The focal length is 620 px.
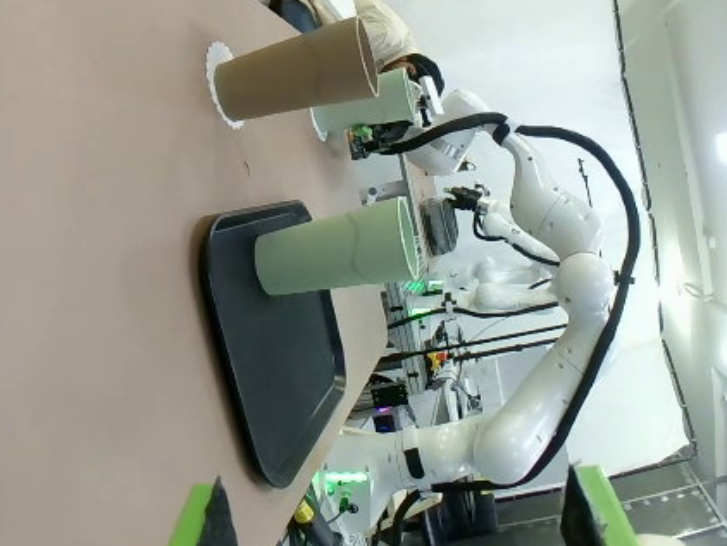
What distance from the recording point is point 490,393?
9.201ft

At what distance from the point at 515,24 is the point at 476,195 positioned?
1358mm

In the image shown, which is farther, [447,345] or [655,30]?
[655,30]

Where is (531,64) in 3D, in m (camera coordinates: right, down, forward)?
(0.975, -1.233, 3.446)

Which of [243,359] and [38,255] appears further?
[243,359]

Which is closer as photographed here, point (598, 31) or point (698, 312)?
point (598, 31)

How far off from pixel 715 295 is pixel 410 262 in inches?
155.60

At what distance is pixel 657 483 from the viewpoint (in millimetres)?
4231

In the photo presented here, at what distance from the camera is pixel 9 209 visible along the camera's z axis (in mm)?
307

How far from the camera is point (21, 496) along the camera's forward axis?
27.3cm

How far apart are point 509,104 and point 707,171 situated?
4.674ft

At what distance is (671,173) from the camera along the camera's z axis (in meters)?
4.011

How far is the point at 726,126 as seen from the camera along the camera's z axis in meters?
3.178

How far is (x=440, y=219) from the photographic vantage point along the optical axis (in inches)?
107.20

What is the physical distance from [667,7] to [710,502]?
3.570m

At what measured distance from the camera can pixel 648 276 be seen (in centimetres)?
392.8

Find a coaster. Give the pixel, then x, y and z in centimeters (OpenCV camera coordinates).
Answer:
(212, 61), at (-16.0, -22.0, 61.6)

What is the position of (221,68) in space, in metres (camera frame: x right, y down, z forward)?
(-0.150, -0.212, 0.615)
